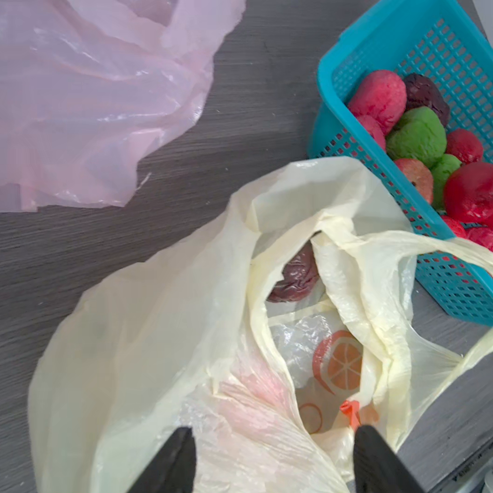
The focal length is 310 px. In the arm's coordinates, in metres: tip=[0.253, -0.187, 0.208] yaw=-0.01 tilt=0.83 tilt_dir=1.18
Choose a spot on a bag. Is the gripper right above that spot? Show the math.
Bag: at (20, 99)
Where the gripper would land: (206, 412)
Offset right in the image ≈ -0.119 m
Offset up in the image ≈ 0.166 m
Image right, in the arm's axes = (cos(yaw), sin(yaw)) = (cos(-0.01), sin(-0.01)) = (1.000, -0.010)
Image up, in the arm's axes = (-sin(yaw), cos(yaw)) = (0.010, 1.000)
Move = offset right * image right + offset up * image up = -0.119 * (1.000, -0.010) + 0.166 * (0.010, 1.000) = (-0.117, 0.167) m
New position = tip + move = (0.253, -0.187) + (-0.117, 0.167) = (0.136, -0.020) m
Distance to move = sqrt((-0.117)^2 + 0.167^2) = 0.204 m
Lined up (within 0.02 m)? 0.204 >= 0.02, so no
